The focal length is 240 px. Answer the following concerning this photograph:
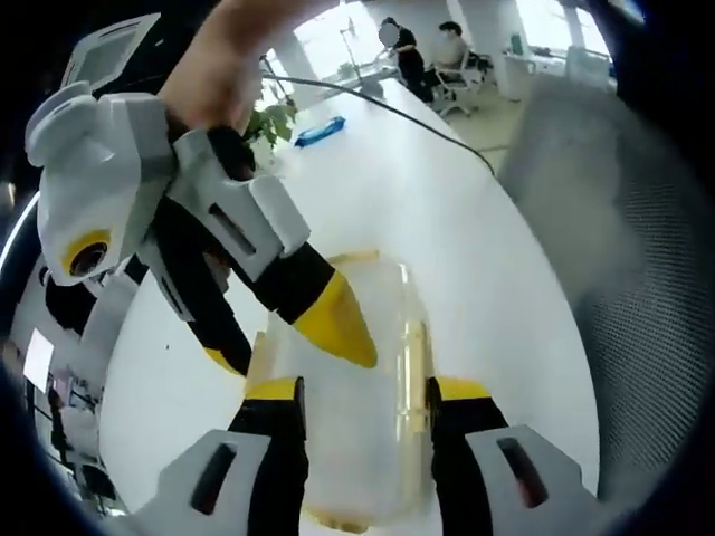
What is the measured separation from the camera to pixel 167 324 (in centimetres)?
36.4

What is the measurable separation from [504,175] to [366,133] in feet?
1.34

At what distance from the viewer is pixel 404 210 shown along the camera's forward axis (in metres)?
0.30

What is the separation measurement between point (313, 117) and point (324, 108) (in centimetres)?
18.1

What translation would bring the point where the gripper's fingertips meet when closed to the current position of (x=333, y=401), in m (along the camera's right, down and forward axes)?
(-0.024, 0.065, 0.057)

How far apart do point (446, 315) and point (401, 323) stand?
0.134ft

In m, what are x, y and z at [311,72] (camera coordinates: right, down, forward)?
(-0.959, -3.536, 3.098)

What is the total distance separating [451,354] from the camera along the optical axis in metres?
0.17

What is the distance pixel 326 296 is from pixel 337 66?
430.0 centimetres

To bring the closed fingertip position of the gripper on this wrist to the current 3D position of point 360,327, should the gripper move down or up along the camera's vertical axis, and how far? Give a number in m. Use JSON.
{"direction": "up", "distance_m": 0.024}

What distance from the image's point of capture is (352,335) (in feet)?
0.34

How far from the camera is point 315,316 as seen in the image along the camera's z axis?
0.307 feet

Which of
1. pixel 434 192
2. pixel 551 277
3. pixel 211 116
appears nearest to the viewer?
pixel 211 116

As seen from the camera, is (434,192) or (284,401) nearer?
(284,401)

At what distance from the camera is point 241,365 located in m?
0.14

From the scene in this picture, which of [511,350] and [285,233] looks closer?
[285,233]

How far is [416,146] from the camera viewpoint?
0.42 metres

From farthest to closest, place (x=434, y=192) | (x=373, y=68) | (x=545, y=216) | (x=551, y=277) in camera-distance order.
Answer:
(x=373, y=68) → (x=434, y=192) → (x=545, y=216) → (x=551, y=277)

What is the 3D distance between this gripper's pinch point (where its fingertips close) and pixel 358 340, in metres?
0.03

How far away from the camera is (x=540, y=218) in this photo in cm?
24.0

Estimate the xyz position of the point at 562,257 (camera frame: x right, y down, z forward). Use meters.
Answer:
(0.227, -0.013, 0.201)

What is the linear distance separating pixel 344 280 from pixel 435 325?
125 millimetres

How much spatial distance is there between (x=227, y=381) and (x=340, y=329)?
0.23m

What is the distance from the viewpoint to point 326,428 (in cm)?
16.6

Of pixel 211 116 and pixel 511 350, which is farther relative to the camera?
pixel 511 350

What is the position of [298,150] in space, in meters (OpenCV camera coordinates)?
(-0.215, -0.387, 0.689)

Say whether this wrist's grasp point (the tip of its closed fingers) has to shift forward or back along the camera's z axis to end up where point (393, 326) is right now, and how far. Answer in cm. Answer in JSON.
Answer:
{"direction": "forward", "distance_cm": 8.4}
